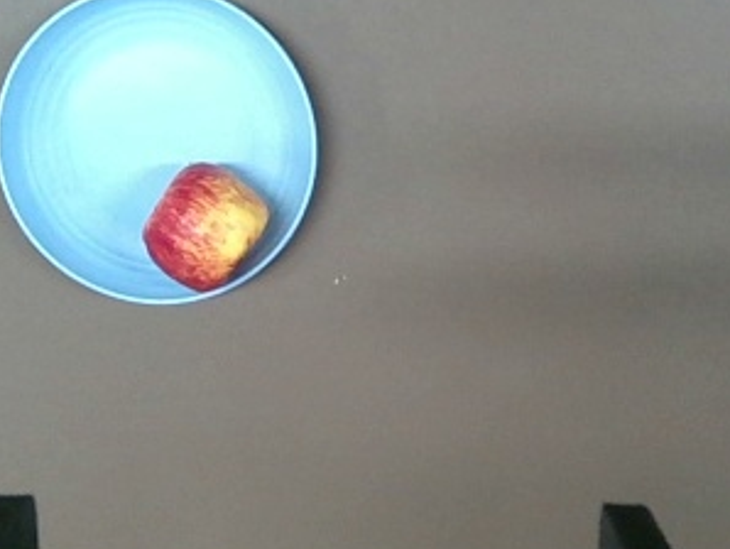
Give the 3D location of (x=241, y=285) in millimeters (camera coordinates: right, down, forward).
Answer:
(-81, 6, 629)

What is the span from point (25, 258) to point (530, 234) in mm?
331

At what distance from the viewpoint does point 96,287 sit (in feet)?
1.97

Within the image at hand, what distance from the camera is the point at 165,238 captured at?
1.796ft

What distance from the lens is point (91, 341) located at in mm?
640

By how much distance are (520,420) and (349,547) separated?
150 millimetres

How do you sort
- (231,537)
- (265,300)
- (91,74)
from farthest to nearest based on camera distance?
(231,537)
(265,300)
(91,74)

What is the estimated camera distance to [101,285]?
1.976ft

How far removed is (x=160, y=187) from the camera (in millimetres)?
606

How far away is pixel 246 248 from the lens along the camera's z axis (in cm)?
56.0

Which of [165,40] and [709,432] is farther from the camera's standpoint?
[709,432]

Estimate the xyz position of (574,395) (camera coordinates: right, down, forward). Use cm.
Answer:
(14.2, 8.1, 64.8)

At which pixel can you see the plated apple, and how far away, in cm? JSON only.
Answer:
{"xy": [206, 226], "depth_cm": 54.4}

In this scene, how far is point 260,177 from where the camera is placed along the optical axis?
0.60 metres

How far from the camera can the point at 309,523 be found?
0.67 meters

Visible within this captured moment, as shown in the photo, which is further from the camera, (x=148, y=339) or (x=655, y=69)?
(x=148, y=339)

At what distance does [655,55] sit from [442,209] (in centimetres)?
16.7

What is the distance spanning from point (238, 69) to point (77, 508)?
32.4 centimetres
